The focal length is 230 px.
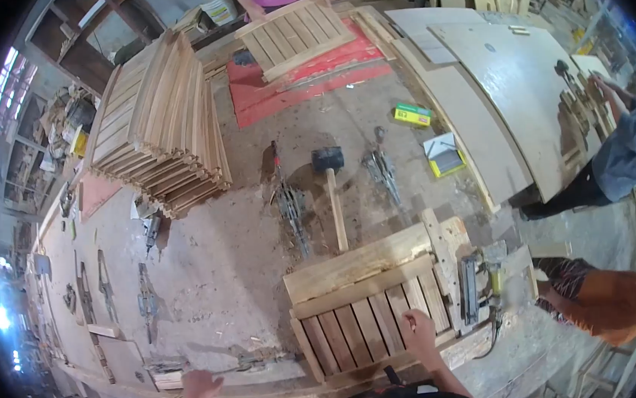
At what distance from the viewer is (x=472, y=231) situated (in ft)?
2.03

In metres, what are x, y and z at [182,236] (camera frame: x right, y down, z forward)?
(-0.502, 0.133, 0.756)

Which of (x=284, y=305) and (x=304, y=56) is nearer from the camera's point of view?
(x=284, y=305)

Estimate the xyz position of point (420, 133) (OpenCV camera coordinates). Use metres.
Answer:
(0.342, -0.223, 0.711)

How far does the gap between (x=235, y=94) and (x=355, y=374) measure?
108.6 centimetres

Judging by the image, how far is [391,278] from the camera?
0.61 metres

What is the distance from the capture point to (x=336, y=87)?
79.6 centimetres

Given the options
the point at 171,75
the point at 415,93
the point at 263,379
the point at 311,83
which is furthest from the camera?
the point at 311,83

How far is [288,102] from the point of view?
80.8 cm

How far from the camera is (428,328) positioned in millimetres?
427

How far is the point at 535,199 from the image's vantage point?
2.146 ft

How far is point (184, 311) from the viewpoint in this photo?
2.264ft

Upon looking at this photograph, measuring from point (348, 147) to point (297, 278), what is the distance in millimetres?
435

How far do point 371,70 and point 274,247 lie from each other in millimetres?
737

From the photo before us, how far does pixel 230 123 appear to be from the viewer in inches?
32.52

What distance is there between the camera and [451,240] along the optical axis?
588 millimetres

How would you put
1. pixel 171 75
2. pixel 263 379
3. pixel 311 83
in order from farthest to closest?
pixel 311 83, pixel 263 379, pixel 171 75

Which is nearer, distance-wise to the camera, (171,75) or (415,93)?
(171,75)

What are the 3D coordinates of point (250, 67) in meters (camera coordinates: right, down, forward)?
(-0.286, -0.556, 0.849)

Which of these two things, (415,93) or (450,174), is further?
(415,93)

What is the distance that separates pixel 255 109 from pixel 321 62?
326 millimetres

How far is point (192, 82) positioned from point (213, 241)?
553mm

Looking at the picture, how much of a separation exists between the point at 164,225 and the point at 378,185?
792 millimetres
